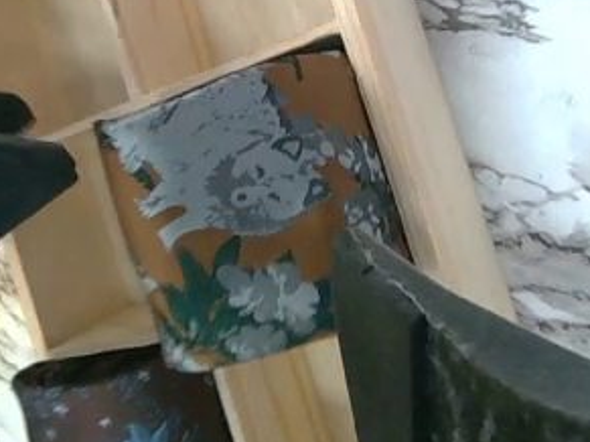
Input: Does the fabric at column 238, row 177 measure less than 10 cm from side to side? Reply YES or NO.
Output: YES
